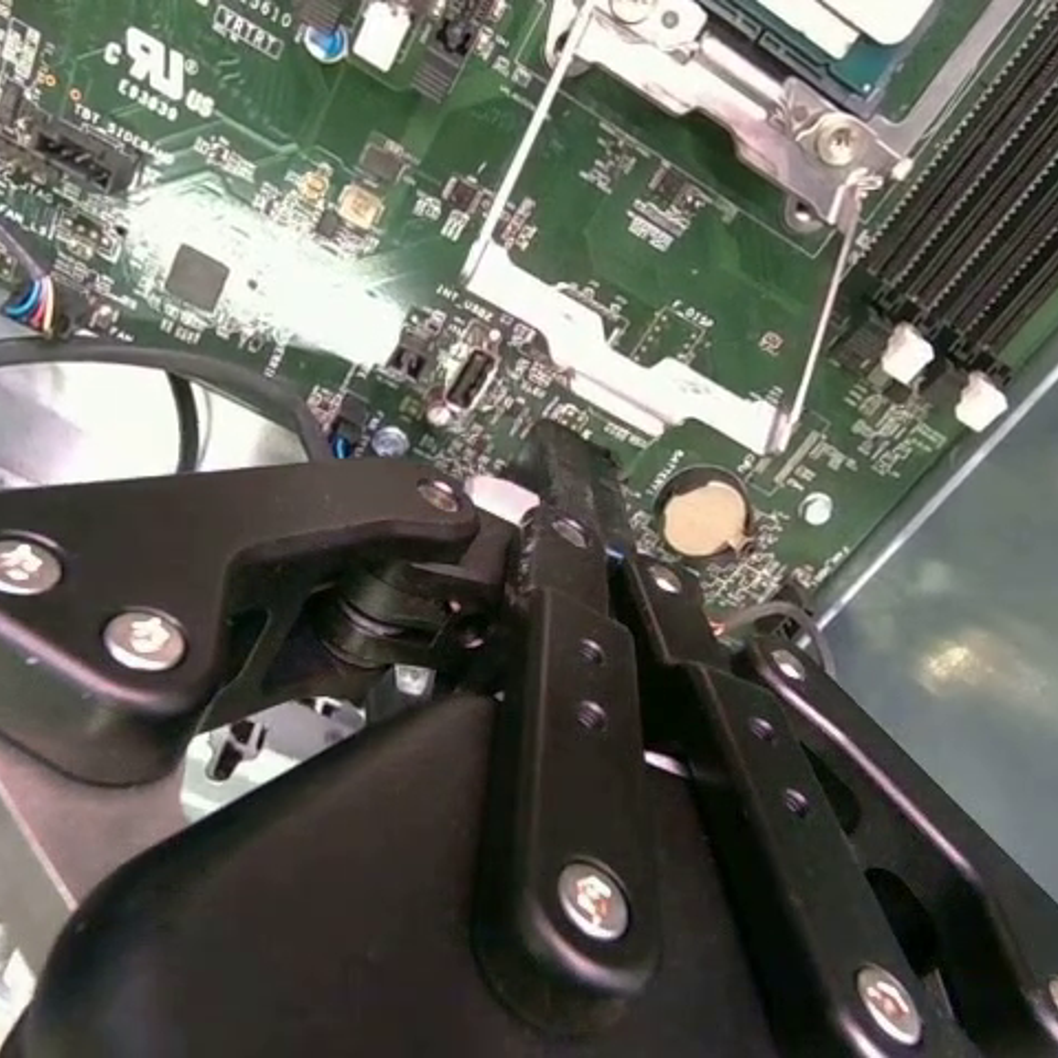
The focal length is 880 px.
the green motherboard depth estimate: 0.168 m
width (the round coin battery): 0.021 m
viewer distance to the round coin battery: 0.204 m
